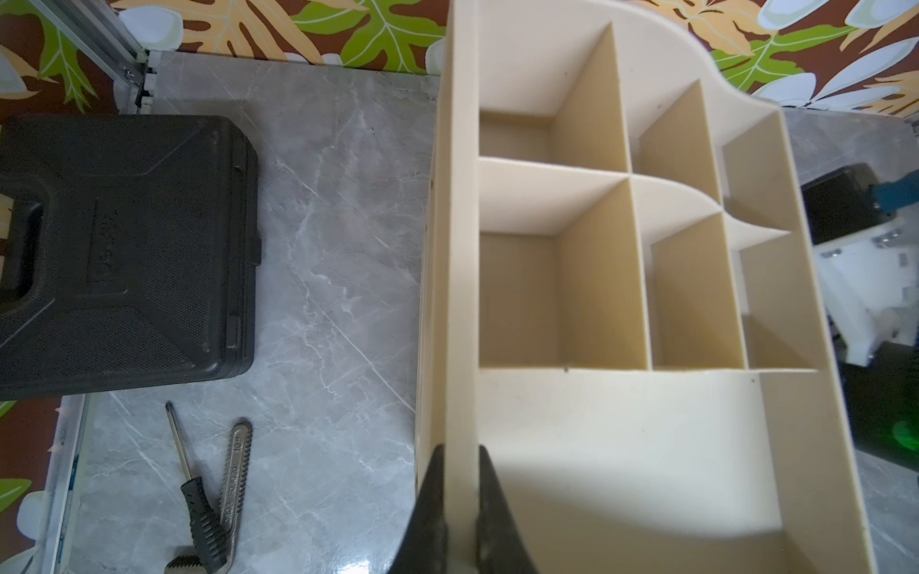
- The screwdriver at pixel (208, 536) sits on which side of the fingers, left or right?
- left
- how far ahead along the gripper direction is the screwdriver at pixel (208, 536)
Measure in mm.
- about 93 mm
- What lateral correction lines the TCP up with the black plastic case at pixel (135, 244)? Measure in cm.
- 27.3 cm to the left
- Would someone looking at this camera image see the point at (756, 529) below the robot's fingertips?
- yes
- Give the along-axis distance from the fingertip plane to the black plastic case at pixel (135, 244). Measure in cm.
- about 19.7 cm
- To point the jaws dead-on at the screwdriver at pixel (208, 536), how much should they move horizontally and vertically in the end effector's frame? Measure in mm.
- 213 mm to the left, 218 mm down
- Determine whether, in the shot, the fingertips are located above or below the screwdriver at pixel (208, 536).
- above
